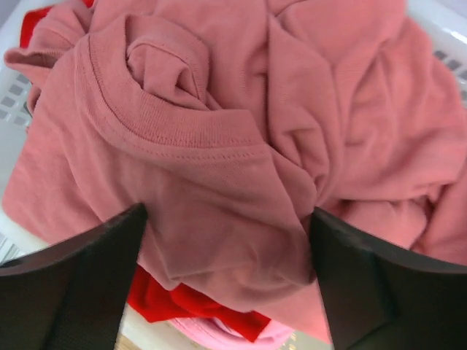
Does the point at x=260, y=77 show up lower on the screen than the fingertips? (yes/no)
No

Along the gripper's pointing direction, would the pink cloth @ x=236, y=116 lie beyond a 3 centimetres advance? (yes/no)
No

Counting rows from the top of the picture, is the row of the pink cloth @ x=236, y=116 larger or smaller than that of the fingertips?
Smaller

